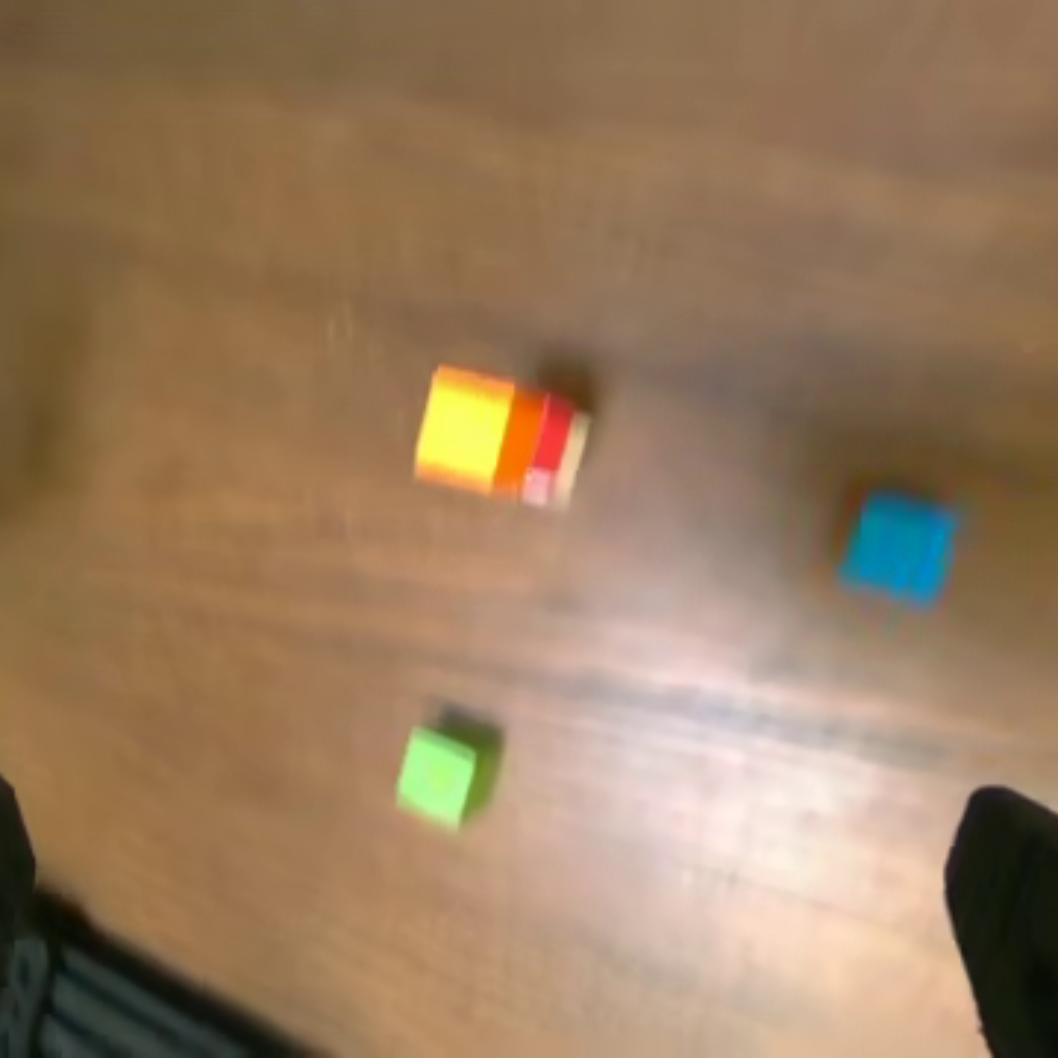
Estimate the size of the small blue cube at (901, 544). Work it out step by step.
True span ≈ 2.9 cm
Edge pixels: (886, 596), (915, 500)
Span in the image = √((915 - 886)² + (596 - 500)²) = 100 px
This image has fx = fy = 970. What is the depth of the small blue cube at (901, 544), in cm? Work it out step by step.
Depth = focal length · true span / span in the image = 970 · 2.9 / 100 = 28.1 cm
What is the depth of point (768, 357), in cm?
31.9
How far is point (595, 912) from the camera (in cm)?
33.6
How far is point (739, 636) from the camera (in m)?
0.320
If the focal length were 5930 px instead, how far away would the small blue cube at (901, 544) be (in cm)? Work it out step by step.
Depth = focal length · true span / span in the image = 5930 · 2.9 / 100 = 172.0 cm
